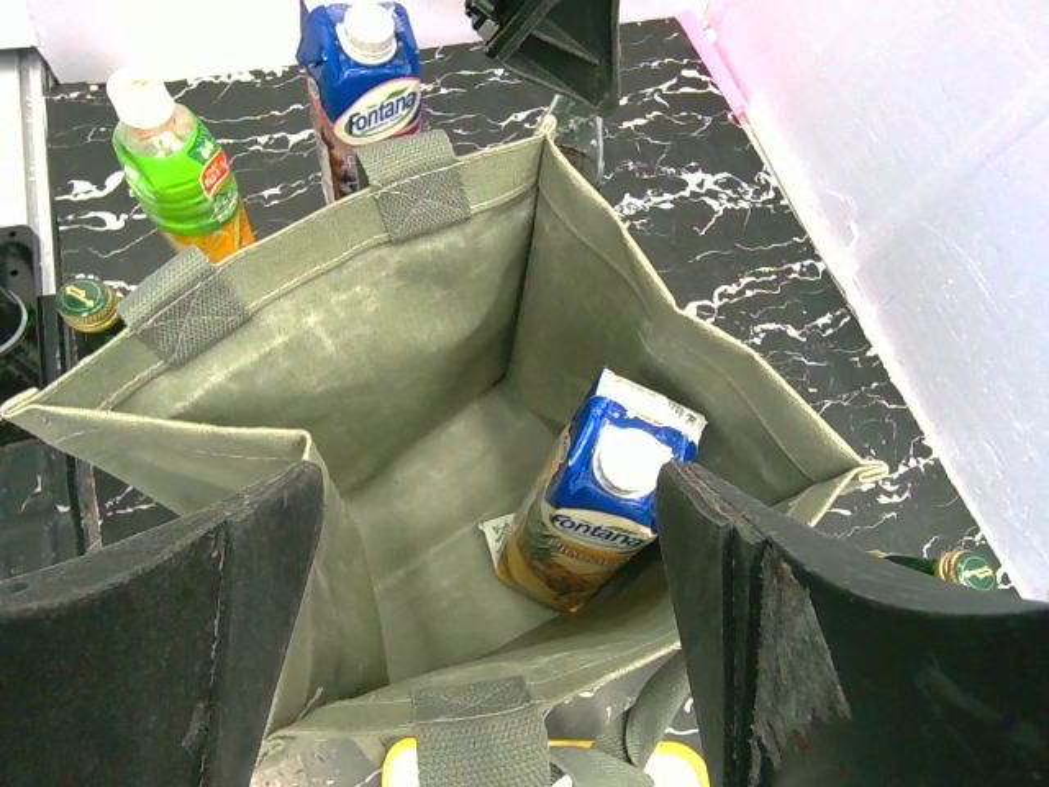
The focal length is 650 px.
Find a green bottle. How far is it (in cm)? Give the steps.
Position in the image: (176, 168)
Endpoints: (131, 190), (213, 139)
Span in pixels = √((213 - 131)² + (190 - 139)²) = 97 px
Real span ≈ 6.2 cm
Distance = focal length × real span / span in pixels = 650 × 6.2 / 97 = 41.5 cm
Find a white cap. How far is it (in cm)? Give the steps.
Position in the image: (628, 454)
Endpoints: (610, 491), (644, 431)
Span in pixels = √((644 - 610)² + (491 - 431)²) = 69 px
Real span ≈ 3.2 cm
Distance = focal length × real span / span in pixels = 650 × 3.2 / 69 = 30.1 cm
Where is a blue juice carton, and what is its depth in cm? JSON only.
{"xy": [358, 50], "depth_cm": 38.5}
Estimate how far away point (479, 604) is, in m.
0.489
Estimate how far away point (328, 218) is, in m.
0.272
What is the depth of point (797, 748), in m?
0.079
